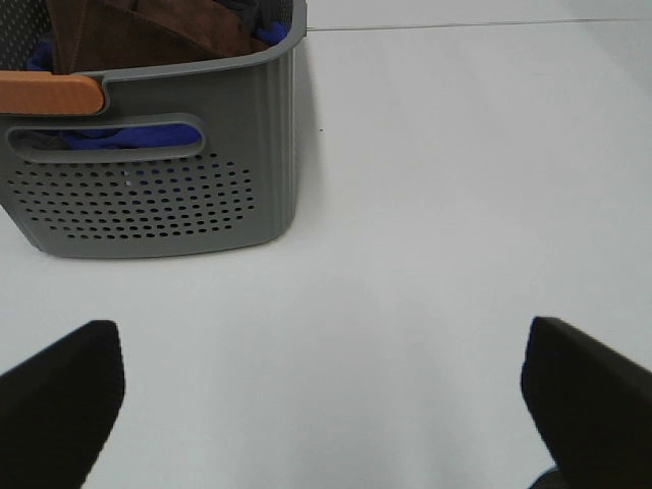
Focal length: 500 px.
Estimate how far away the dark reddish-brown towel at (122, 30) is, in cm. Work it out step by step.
Real span ~ 18.0 cm
Opposite edges: (53, 37), (243, 20)
Apparent span = sqrt((243 - 53)**2 + (37 - 20)**2) = 191 px
Distance from the camera = focal length * real span / apparent span = 500 * 18.0 / 191 = 47.1 cm
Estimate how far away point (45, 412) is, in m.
0.089
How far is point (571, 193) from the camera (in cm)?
49.6
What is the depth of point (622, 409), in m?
0.087
